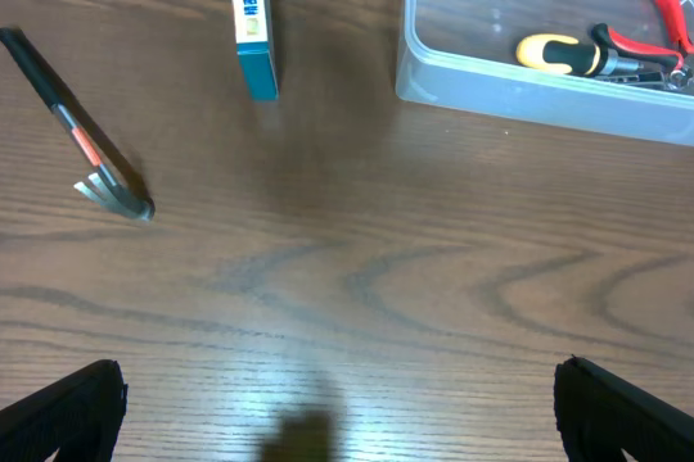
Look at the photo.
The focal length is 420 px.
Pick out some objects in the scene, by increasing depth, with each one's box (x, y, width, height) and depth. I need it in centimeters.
blue cardboard box: [233, 0, 46, 100]; 27.0 cm
yellow black screwdriver: [517, 33, 126, 44]; 33.6 cm

